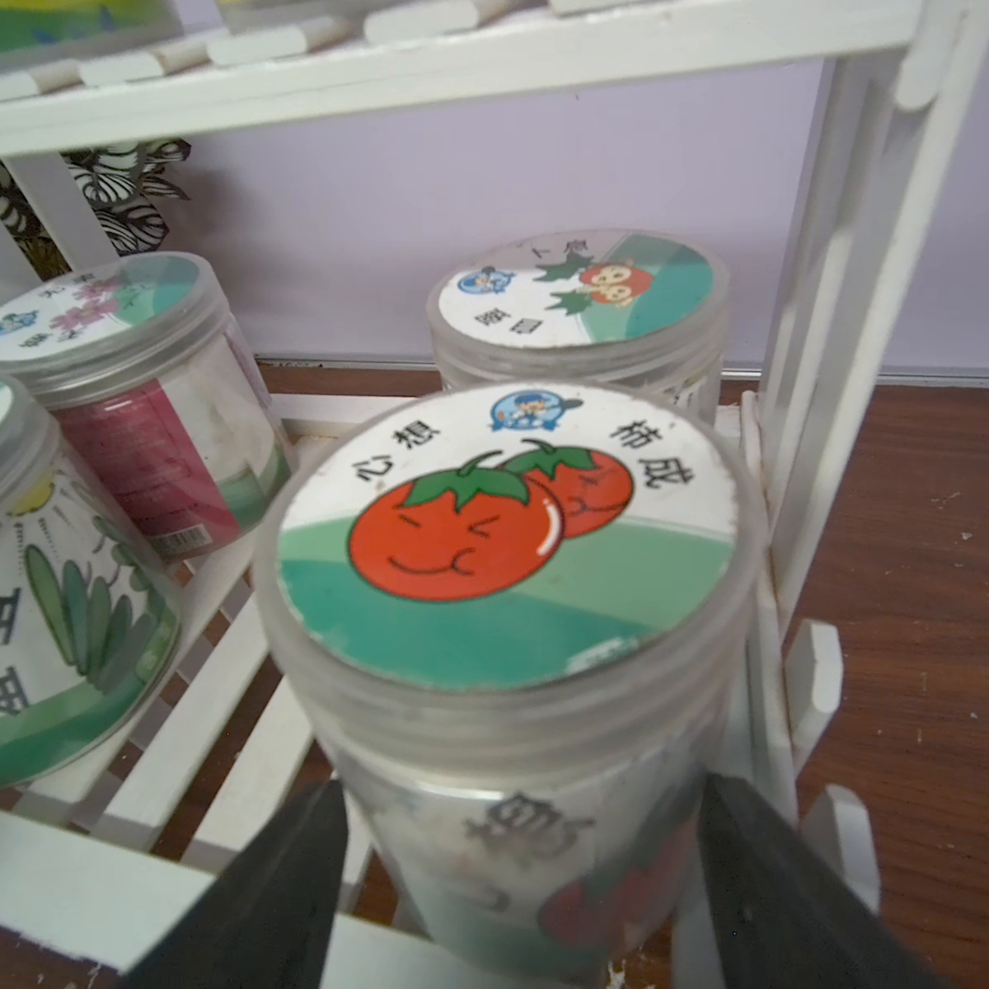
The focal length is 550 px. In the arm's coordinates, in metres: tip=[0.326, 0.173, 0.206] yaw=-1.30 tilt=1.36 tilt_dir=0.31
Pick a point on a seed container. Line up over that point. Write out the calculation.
Seed container: pixel (507, 530)
Going straight down, the gripper lands at: (533, 818)
Offset right in the image ≈ 0.001 m
Offset up in the image ≈ 0.027 m
Image right, in the arm's axes = (cos(yaw), sin(yaw)) = (cos(-1.30), sin(-1.30)) = (0.267, -0.964)
Image up, in the arm's axes = (-sin(yaw), cos(yaw)) = (0.964, 0.267)
Move = offset right × image right + offset up × image up = 0.001 × (0.267, -0.964) + 0.027 × (0.964, 0.267) = (0.026, 0.006) m
Target = tip + move = (0.326, 0.173) + (0.026, 0.006) = (0.352, 0.179) m
Distance to move = √(0.026² + 0.006²) = 0.027 m
Lined up to begin with (within 0.02 m)? 0.027 ≥ 0.02, so no
